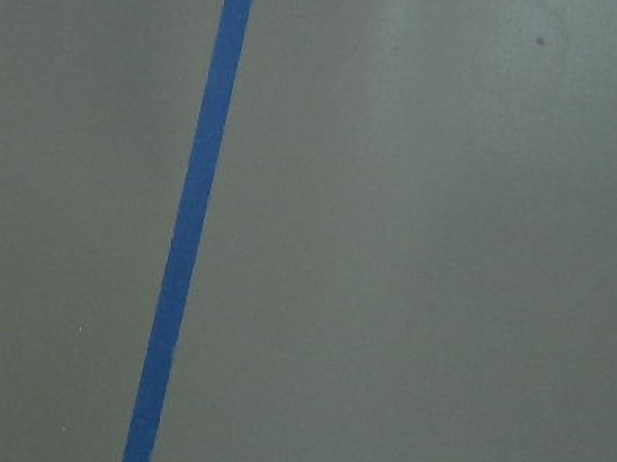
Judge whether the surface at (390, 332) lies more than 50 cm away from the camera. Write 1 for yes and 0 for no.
0
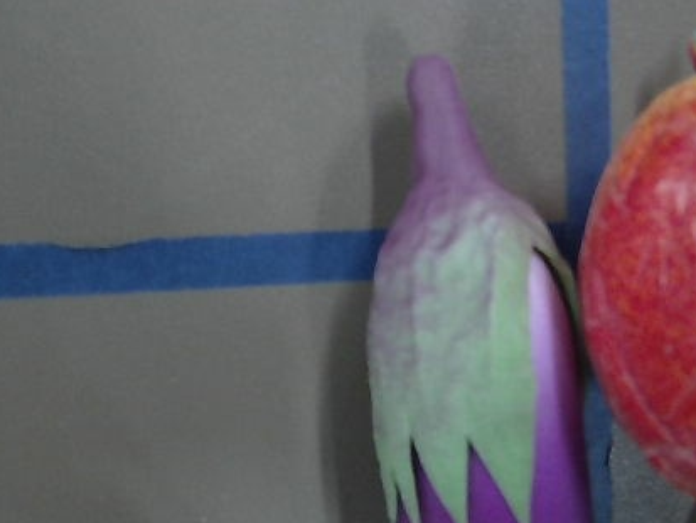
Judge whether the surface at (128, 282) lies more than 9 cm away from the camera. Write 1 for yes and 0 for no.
1
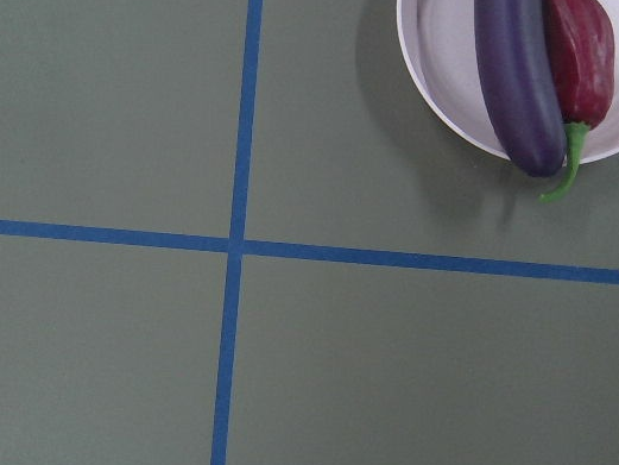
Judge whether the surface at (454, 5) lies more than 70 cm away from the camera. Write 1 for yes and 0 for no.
0
